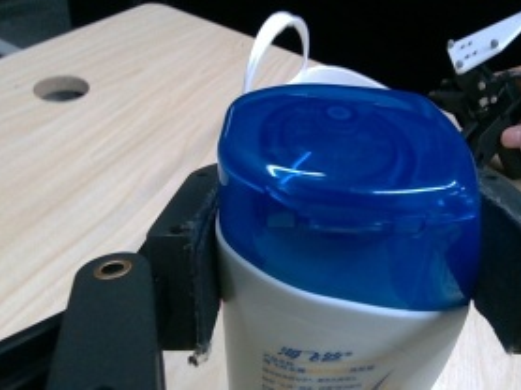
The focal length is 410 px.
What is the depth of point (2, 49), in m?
1.476
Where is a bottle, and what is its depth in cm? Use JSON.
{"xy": [347, 216], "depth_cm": 6.8}
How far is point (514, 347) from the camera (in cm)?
7.5
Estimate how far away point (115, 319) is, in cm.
5.5
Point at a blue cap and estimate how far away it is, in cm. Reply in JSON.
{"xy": [351, 190], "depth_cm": 6.8}
